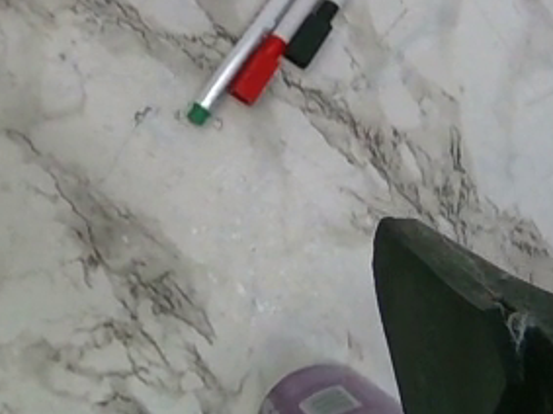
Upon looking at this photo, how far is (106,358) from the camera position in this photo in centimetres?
35.4

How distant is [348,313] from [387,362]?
0.097 ft

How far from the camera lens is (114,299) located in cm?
35.4

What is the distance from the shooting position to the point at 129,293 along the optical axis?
1.166 ft

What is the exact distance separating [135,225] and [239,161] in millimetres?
57

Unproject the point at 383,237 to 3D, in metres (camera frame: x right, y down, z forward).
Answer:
(0.020, 0.006, 0.151)

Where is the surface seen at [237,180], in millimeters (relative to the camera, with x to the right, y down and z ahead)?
(-19, -13, 364)

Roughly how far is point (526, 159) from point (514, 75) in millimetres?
42

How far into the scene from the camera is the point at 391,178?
37.9cm

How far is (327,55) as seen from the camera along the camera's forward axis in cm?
37.2

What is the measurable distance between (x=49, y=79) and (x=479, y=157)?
210 millimetres

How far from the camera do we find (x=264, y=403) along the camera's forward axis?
1.169 feet

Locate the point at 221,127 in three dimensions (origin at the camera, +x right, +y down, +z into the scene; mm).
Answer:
(-26, -38, 362)

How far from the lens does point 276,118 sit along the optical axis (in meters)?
0.368

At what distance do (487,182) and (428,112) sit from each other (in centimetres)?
4.5

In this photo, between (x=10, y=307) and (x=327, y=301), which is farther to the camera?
(x=327, y=301)

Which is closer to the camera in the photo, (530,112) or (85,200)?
(85,200)

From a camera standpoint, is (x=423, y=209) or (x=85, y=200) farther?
(x=423, y=209)

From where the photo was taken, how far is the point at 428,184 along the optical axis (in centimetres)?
38.2

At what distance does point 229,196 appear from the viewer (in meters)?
0.364

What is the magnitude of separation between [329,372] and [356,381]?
0.021 m
